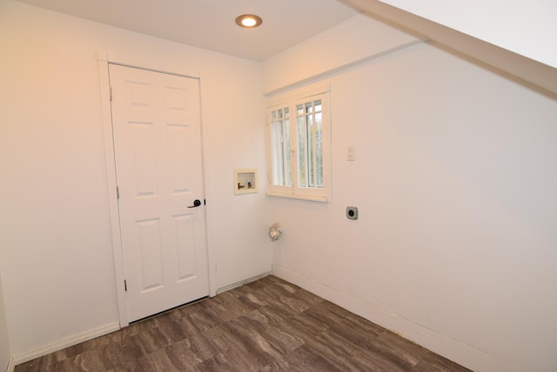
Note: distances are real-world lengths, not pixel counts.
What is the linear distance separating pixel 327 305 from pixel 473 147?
178cm

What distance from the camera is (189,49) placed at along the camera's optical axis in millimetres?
2551

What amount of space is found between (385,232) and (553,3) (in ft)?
5.09

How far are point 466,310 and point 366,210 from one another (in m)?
0.92

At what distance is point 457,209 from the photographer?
1739 millimetres

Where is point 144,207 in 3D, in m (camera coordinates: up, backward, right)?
(-0.19, -2.36, -1.17)

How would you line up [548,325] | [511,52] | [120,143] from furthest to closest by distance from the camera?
[120,143]
[548,325]
[511,52]

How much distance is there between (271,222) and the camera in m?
3.22

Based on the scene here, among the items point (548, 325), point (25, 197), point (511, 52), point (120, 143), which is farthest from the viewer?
point (120, 143)

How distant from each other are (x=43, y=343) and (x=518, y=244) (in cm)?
319

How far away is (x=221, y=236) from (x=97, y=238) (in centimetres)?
109

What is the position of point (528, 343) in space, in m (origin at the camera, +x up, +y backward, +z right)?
(-0.89, -1.52, 1.41)

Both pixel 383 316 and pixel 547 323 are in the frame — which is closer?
pixel 547 323

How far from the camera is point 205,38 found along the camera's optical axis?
7.94 feet

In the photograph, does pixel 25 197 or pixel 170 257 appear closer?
pixel 25 197

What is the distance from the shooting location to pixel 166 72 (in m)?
2.42

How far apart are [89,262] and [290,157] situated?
200cm

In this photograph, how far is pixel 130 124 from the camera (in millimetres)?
2258

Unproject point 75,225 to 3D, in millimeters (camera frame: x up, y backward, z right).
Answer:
(-301, -2041, -1543)

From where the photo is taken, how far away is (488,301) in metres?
1.65

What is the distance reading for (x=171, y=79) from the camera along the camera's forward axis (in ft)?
8.07

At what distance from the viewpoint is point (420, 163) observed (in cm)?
189
